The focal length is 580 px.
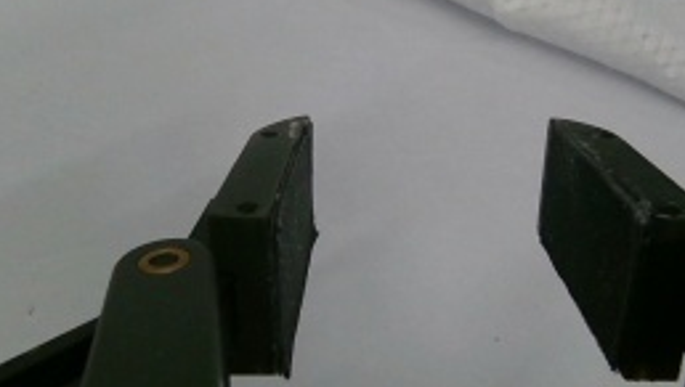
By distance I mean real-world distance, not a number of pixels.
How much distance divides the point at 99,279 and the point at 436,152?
0.328ft

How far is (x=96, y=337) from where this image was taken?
6.2cm

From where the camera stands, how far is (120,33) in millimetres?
173

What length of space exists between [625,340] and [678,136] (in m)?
0.153

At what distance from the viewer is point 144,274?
72 millimetres

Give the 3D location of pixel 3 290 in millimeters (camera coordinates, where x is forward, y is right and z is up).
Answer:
(141, -80, -23)

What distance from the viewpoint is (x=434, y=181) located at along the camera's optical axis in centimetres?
17.3

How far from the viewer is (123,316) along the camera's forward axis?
2.57 inches

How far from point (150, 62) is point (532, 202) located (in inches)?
4.85

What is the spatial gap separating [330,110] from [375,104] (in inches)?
0.58

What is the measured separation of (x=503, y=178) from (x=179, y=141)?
98mm

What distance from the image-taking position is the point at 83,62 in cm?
16.8

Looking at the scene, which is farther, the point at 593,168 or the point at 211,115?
the point at 211,115

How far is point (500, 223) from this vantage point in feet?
0.563

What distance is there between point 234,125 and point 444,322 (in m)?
0.081

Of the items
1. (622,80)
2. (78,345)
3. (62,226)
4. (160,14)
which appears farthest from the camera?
(622,80)

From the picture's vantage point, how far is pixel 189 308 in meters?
0.066

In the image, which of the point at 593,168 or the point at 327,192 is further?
the point at 327,192

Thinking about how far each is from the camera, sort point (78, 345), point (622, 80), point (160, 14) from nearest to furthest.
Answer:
point (78, 345) → point (160, 14) → point (622, 80)

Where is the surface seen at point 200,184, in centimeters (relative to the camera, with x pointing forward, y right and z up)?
(16.0, -3.9, 0.3)

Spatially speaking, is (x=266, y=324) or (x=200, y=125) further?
(x=200, y=125)

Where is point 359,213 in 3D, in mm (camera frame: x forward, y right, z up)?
(165, 5, -5)

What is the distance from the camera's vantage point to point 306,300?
0.500ft
